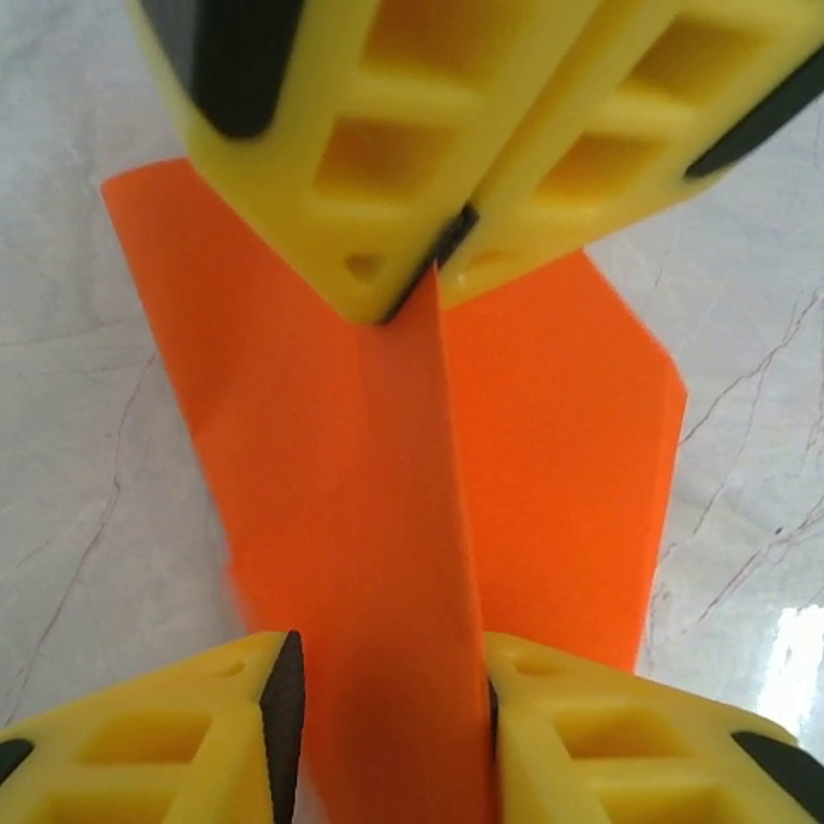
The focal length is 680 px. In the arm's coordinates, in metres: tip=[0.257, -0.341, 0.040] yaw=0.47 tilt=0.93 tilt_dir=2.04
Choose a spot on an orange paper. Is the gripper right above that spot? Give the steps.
Orange paper: at (488, 490)
Where the gripper would land: (378, 673)
Gap right in the picture ≈ 0.020 m
Gap up in the picture ≈ 0.033 m
Picture right, in the arm's axes = (cos(yaw), sin(yaw)) = (cos(0.47), sin(0.47)) = (0.892, 0.453)
Picture up, in the arm's axes = (-sin(yaw), cos(yaw)) = (-0.453, 0.892)
Move = gap right × picture right + gap up × picture up = 0.020 × (0.892, 0.453) + 0.033 × (-0.453, 0.892) = (0.003, 0.038) m
Target = tip + move = (0.257, -0.341) + (0.003, 0.038) = (0.260, -0.303) m
Length of the move = √(0.003² + 0.038²) = 0.038 m
Lined up (within 0.02 m)? 0.038 ≥ 0.02, so no
